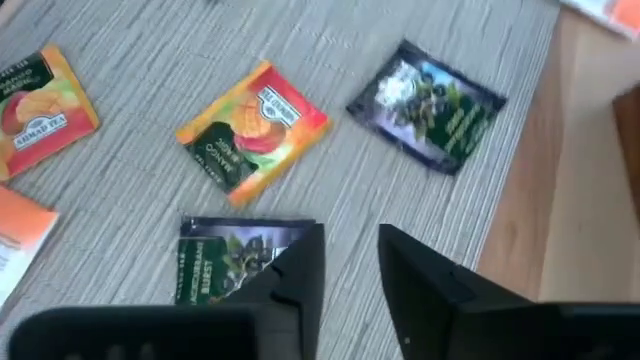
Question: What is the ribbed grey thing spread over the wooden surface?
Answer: It is a grey woven cloth or mat.

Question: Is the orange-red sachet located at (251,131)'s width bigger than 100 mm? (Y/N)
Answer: N

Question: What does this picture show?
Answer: Several colourful sachets lie spread out on a grey woven cloth over a wooden surface, with a black gripper at the bottom of the view.

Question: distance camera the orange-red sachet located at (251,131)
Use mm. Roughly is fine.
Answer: 198

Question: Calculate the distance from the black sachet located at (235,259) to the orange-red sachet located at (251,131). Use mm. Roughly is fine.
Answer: 76

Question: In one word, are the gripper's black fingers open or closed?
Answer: Open

